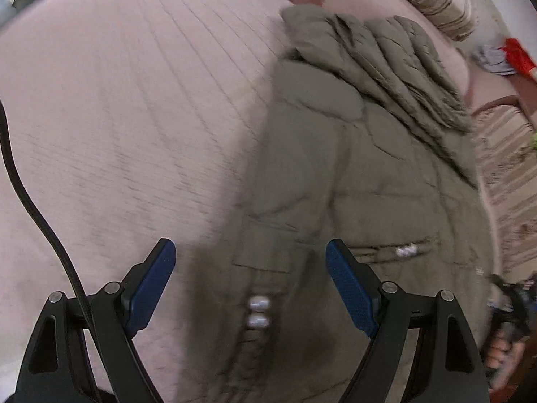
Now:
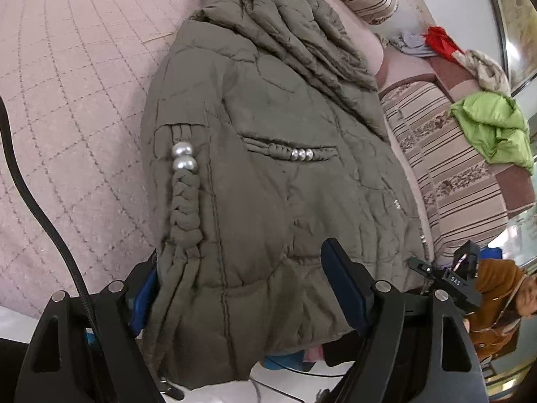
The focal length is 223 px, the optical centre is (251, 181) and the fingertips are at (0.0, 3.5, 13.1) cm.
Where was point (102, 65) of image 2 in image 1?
[178, 142]
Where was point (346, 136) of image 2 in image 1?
[446, 202]
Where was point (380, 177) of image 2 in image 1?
[470, 248]
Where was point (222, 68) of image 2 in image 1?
[334, 142]
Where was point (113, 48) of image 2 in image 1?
[190, 111]
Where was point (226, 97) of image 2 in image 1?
[336, 193]
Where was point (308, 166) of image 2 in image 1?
[409, 262]
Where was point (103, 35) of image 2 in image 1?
[175, 89]
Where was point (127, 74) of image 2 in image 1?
[214, 155]
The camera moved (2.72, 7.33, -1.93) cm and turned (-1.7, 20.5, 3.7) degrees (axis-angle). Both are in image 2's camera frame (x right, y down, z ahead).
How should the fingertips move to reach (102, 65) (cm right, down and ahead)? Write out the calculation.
Same point in image 1: (178, 142)
Lens distortion: too large to triangulate
Estimated depth ~ 14.2 cm
Right of the camera ~ -13.1 cm
Down from the camera ~ -10.1 cm
From the fingertips = (right, down, depth) - fingertips = (-13.1, -10.1, 14.2) - (0.0, 3.5, 13.1) = (-13.1, -13.6, 1.1) cm
If I closed now, would that point be between the fingertips? no
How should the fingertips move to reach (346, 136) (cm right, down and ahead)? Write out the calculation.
Same point in image 1: (446, 202)
Lens distortion: too large to triangulate
Estimated depth ~ 30.6 cm
Right of the camera ~ 14.1 cm
Down from the camera ~ -6.7 cm
From the fingertips = (right, down, depth) - fingertips = (14.1, -6.7, 30.6) - (0.0, 3.5, 13.1) = (14.1, -10.2, 17.5) cm
If I closed now, would that point be between the fingertips? no
